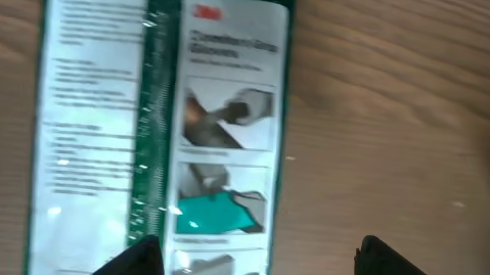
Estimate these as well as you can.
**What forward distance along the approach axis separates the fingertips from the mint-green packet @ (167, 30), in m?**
0.116 m.

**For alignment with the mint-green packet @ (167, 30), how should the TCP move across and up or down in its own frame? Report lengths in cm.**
4.9 cm to the left; 4.5 cm up.

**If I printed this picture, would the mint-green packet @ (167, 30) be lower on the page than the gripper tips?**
No.

